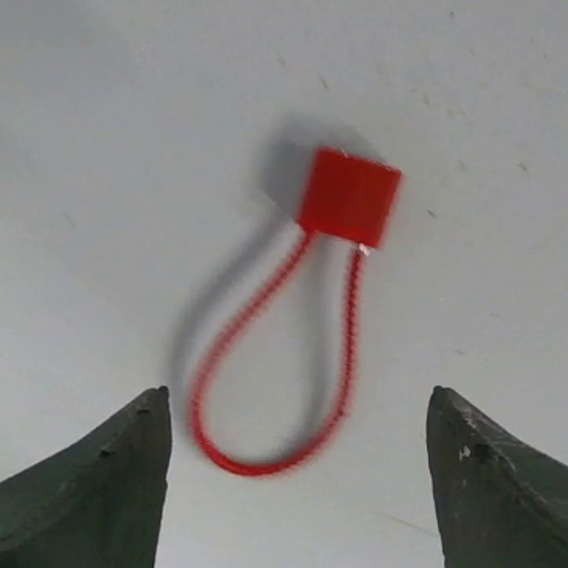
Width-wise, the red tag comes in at three centimetres.
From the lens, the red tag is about twenty-five centimetres away.
